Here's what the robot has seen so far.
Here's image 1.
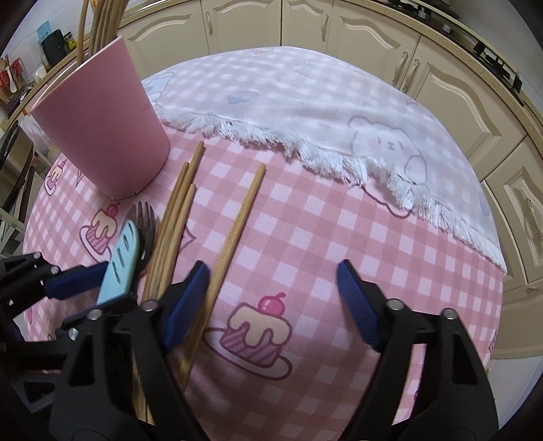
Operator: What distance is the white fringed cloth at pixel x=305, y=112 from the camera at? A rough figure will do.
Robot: 0.17 metres
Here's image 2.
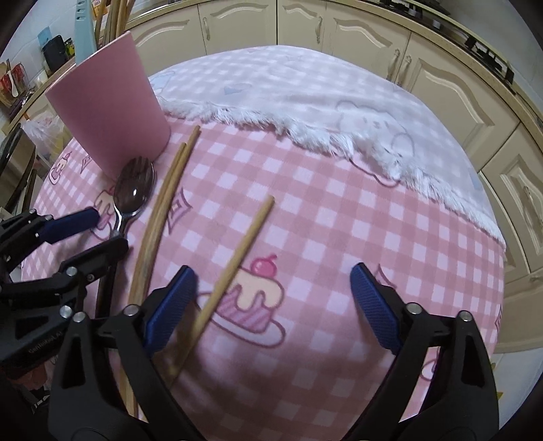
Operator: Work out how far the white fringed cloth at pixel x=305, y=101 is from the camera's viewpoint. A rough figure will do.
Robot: 0.18 metres
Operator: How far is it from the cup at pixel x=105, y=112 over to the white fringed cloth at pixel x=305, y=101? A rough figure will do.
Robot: 0.17 metres
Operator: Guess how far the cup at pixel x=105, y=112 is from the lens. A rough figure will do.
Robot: 0.09 metres
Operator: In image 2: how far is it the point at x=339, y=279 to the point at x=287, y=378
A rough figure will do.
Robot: 0.07 metres
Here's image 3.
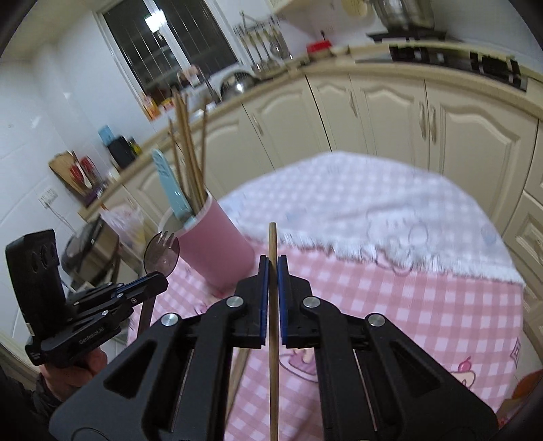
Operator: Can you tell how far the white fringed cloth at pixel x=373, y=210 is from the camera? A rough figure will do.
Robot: 0.25 metres
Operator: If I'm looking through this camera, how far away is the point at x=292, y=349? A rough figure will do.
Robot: 0.17 metres
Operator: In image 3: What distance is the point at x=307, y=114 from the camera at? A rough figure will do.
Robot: 1.21 metres
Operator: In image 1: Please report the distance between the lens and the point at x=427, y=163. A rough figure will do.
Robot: 0.15 metres
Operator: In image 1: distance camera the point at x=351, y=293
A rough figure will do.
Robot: 0.09 metres
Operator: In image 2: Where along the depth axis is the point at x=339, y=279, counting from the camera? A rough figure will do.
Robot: 0.11 metres
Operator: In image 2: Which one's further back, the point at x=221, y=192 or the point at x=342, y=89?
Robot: The point at x=342, y=89
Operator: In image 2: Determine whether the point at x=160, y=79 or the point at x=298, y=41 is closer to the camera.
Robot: The point at x=160, y=79
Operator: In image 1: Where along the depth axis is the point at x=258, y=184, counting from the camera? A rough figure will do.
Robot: 0.14 metres
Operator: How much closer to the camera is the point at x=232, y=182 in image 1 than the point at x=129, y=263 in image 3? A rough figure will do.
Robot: 0.82 metres
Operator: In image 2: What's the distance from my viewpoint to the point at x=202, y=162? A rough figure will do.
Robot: 0.15 metres
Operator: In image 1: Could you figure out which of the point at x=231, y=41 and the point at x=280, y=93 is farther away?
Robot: The point at x=231, y=41
